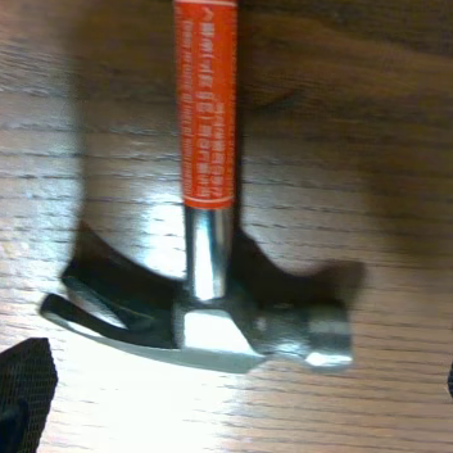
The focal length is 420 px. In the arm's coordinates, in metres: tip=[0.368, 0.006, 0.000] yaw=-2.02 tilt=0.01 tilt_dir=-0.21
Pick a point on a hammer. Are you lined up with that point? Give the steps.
Hammer: at (208, 322)
Going straight down, the gripper lands at: (248, 372)
Offset right in the image ≈ -0.008 m
Offset up in the image ≈ 0.015 m
Image right, in the arm's axes = (cos(yaw), sin(yaw)) = (cos(-2.02), sin(-2.02)) = (-0.434, -0.901)
Image up, in the arm's axes = (-sin(yaw), cos(yaw)) = (0.901, -0.434)
Move = offset right * image right + offset up * image up = -0.008 * (-0.434, -0.901) + 0.015 * (0.901, -0.434) = (0.017, 0.001) m
New position = tip + move = (0.368, 0.006) + (0.017, 0.001) = (0.385, 0.007) m
Length of the move = sqrt(0.017^2 + 0.001^2) = 0.017 m
Lined up (within 0.02 m)? 0.017 < 0.02, so yes
